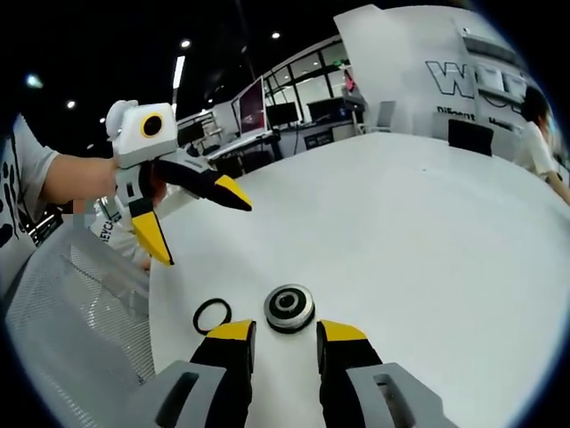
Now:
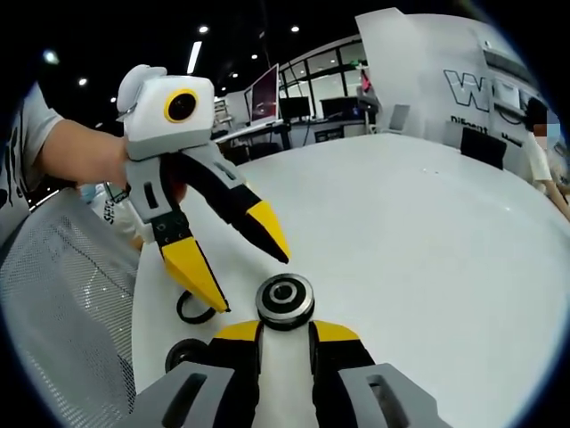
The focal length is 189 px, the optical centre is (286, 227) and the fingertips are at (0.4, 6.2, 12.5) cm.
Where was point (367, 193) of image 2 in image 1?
[359, 198]
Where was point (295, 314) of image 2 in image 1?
[298, 318]
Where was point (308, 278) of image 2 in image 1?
[307, 285]
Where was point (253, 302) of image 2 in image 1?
[262, 311]
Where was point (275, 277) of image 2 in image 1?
[279, 288]
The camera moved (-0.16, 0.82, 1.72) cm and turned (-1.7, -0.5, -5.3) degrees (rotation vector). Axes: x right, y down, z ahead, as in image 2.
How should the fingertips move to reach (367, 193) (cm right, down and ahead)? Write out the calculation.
Match in image 1: (359, 198)
Lens distortion: small
With the camera's turn undone = (359, 198) rotated by (1.7, 0.5, 5.3) degrees = (364, 199)
Disparity in y = 199 - 193 = 6 px, too small to triangulate
Depth ≈ 27.7 cm
Right of the camera ≈ 12.8 cm
Down from the camera ≈ -5.4 cm
Offset = (right, down, depth) - fingertips = (12.8, -5.4, 27.7) - (0.4, 6.2, 12.5) = (12.4, -11.6, 15.2) cm
Between the fingers? no
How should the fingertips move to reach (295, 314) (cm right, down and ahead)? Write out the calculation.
Match in image 1: (298, 318)
Lens distortion: small
With the camera's turn undone = (298, 318) rotated by (1.7, 0.5, 5.3) degrees = (291, 312)
Disparity in x = 291 - 295 = -4 px, too small to triangulate
Depth ≈ 11.3 cm
Right of the camera ≈ 0.5 cm
Down from the camera ≈ 5.6 cm
Offset = (right, down, depth) - fingertips = (0.5, 5.6, 11.3) - (0.4, 6.2, 12.5) = (0.1, -0.6, -1.2) cm
Between the fingers? yes
